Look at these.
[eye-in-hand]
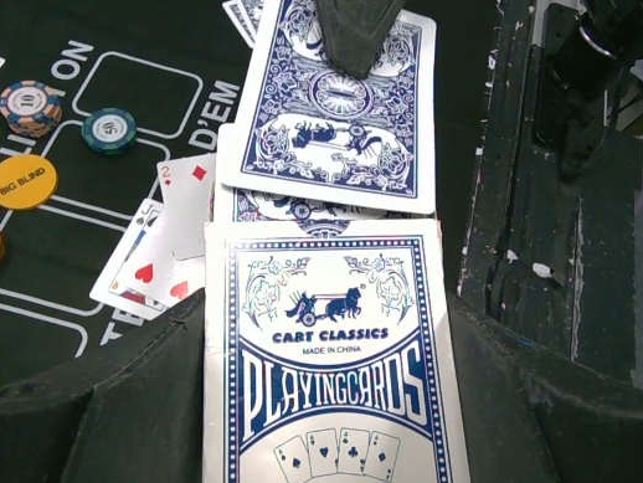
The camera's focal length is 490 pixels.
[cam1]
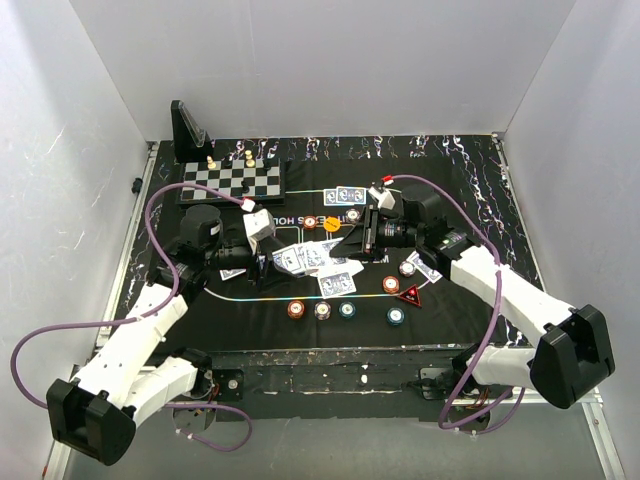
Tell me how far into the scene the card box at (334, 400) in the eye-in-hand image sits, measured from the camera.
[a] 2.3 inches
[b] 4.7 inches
[b]
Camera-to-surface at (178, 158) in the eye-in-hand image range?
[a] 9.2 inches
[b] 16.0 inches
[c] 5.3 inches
[b]
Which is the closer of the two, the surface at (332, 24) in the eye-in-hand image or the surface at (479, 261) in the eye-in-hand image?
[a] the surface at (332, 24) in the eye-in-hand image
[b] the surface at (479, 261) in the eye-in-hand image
[a]
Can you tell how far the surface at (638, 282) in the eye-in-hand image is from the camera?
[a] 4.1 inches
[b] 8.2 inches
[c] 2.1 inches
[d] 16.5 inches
[d]
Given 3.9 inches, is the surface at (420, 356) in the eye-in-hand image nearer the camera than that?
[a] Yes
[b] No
[b]
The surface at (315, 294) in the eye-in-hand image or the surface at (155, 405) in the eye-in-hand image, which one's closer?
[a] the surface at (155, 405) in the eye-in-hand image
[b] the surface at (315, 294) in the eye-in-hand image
[a]
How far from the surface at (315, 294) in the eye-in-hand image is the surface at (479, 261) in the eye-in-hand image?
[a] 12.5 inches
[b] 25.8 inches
[a]
